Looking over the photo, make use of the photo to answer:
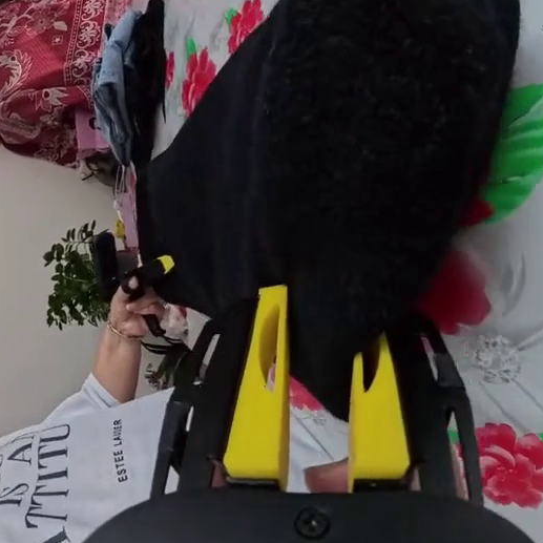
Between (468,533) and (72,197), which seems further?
(72,197)

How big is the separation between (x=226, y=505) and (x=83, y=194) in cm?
189.2

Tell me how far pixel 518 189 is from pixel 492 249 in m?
0.038

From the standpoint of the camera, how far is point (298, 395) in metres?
0.375

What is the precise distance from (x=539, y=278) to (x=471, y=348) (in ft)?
0.214

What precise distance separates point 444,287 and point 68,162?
189.9cm

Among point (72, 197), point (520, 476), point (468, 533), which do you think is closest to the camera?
point (468, 533)

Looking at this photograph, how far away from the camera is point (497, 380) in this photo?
0.473 feet

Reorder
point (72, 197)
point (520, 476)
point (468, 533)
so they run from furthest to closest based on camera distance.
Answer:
point (72, 197) → point (520, 476) → point (468, 533)

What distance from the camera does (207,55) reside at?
15.26 inches

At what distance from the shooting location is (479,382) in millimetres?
156

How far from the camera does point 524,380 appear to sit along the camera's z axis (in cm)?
12.8

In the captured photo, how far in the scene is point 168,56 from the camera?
1.780 feet

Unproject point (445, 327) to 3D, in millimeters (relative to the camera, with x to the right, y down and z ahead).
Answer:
(117, 36, 173)

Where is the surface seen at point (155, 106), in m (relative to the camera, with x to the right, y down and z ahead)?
(-0.295, -0.412, 0.652)

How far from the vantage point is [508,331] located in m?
0.135

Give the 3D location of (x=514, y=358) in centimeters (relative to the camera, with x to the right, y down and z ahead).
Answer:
(14.6, 5.0, 13.3)

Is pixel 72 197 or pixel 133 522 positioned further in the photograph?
pixel 72 197

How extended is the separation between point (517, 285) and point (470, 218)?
0.047 metres

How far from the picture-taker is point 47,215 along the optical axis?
1413mm

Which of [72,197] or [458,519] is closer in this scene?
[458,519]

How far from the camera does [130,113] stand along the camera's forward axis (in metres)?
0.640

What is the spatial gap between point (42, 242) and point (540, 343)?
196.4 centimetres
